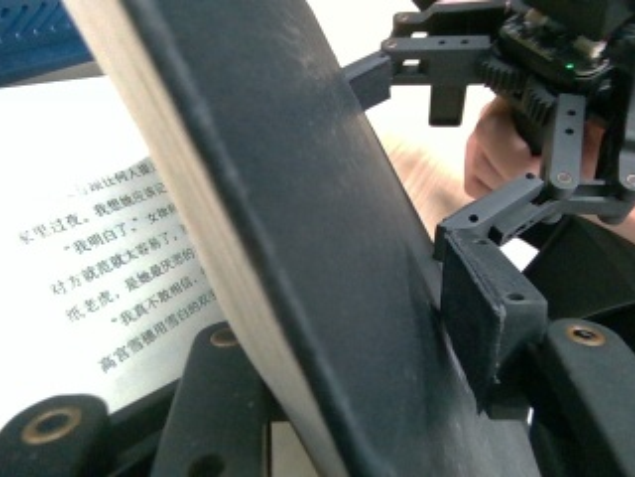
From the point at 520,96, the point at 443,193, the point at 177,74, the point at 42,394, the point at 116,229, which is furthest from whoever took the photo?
the point at 443,193

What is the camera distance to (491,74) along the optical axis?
18.9cm

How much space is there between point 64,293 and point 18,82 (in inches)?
3.22

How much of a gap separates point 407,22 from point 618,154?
11.7 centimetres

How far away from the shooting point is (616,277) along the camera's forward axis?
37.3 cm

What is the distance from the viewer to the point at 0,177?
14.0 cm

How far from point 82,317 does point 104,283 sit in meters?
0.013

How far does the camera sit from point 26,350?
0.122m

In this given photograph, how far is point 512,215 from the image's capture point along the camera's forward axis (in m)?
0.144

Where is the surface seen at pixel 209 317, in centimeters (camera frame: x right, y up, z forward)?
(-3.9, -2.8, 15.7)

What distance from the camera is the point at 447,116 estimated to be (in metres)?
0.223

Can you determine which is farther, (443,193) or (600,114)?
(443,193)

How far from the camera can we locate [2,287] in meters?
0.126

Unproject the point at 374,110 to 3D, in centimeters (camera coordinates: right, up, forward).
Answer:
(3.9, 8.8, 29.3)

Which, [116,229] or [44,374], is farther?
[116,229]

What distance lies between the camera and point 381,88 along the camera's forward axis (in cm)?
20.3

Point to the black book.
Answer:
(318, 247)

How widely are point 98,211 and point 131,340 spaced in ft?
0.154
